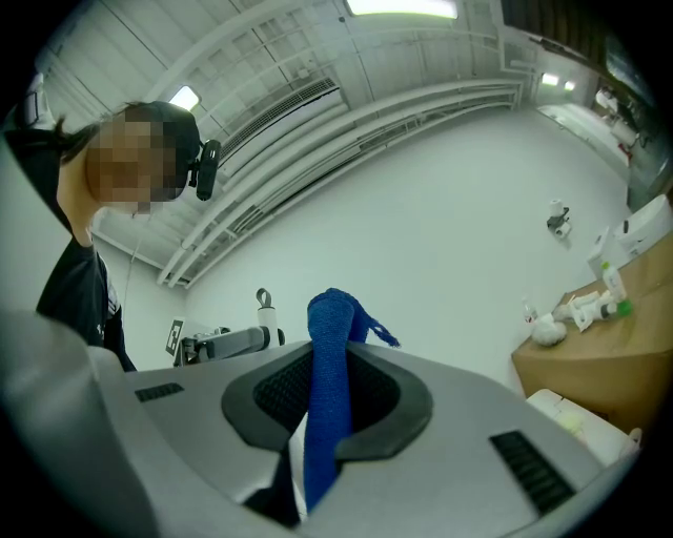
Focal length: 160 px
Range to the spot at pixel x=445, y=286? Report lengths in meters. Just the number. 0.80
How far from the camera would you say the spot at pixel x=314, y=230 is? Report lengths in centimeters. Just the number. 139
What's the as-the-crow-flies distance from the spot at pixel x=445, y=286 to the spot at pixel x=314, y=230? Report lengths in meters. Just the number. 1.09
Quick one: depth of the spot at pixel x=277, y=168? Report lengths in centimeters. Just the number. 133
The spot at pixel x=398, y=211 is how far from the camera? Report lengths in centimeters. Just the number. 113
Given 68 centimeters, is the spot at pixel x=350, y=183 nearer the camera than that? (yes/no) no
